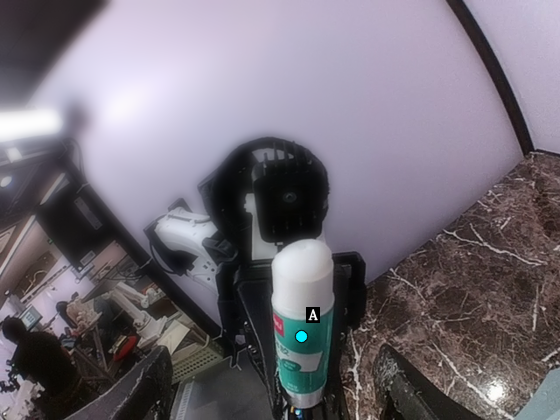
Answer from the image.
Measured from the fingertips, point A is 1.5 cm away.
